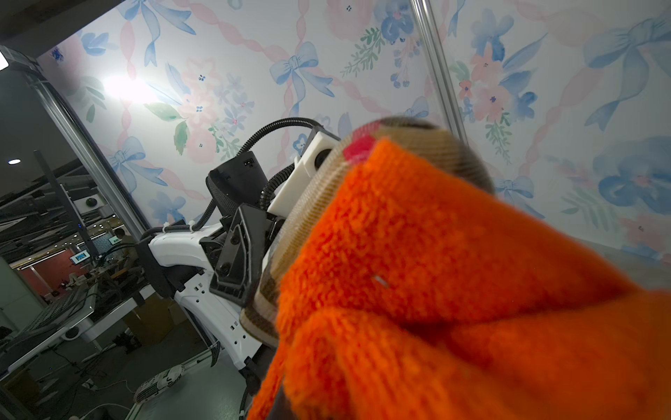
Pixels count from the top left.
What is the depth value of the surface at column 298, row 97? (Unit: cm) 69
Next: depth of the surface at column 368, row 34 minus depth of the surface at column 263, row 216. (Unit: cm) 51
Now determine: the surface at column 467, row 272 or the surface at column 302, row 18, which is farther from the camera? surface at column 302, row 18
